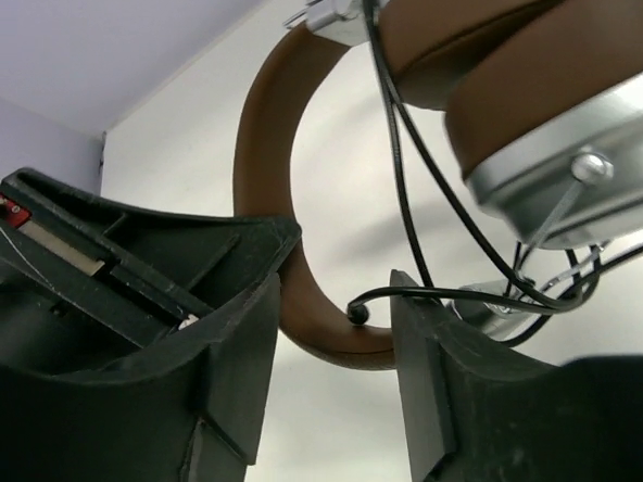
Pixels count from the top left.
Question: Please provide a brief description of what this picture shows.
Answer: The picture shows a close view of what appears to be a pair of brown and silver headphones with thin black cables on a pale surface, with dark gripper parts in the foreground.

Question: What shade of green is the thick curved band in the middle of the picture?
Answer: It is brown, not green.

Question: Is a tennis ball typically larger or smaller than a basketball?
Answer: A tennis ball is typically smaller than a basketball.

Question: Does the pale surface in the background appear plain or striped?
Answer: Plain

Question: Is the headphones at (565, 155) rightward of where the gripper currently is? Return a boolean.
Answer: true

